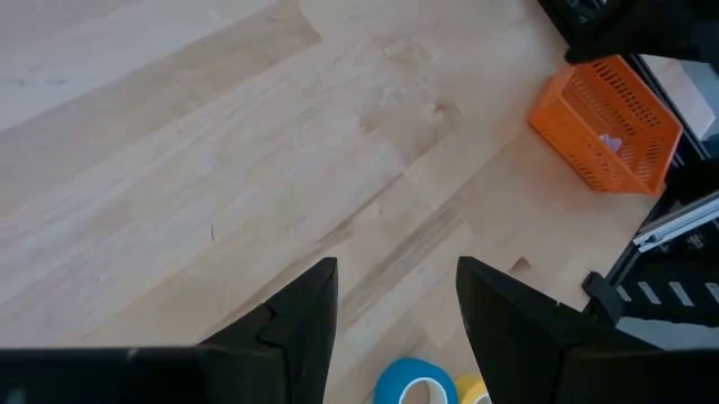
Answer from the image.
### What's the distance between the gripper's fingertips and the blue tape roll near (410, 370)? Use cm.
roughly 20.4 centimeters

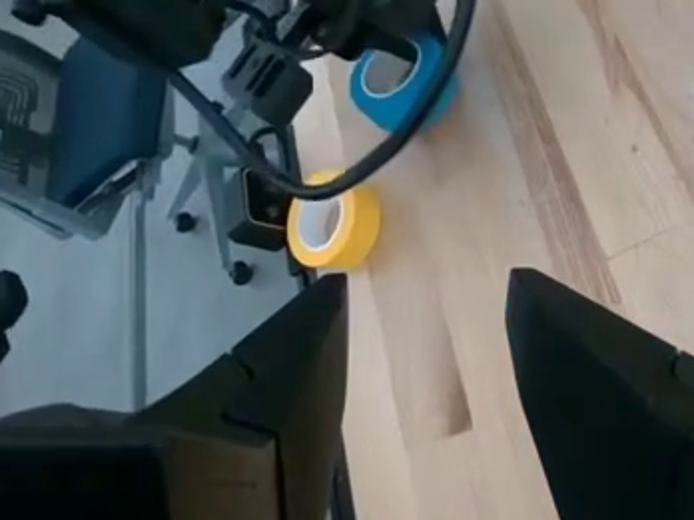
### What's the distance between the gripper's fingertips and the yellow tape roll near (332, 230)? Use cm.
roughly 29.8 centimeters

